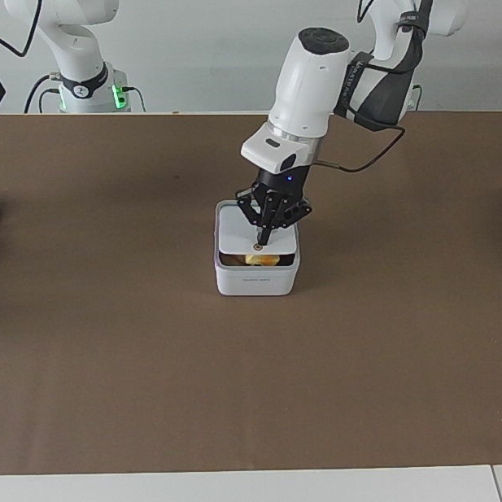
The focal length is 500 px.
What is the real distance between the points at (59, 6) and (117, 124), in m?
0.285
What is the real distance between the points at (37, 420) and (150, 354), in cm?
20.6
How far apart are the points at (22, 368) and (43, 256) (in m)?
0.225
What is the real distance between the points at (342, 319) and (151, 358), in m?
0.355
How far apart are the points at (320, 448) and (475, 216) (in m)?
0.592
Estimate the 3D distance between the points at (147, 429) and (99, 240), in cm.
38.8
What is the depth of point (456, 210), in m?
1.082
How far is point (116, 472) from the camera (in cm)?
78.0
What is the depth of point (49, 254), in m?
1.004
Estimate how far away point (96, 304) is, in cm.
94.3
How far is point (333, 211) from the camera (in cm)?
107.9
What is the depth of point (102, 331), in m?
0.910
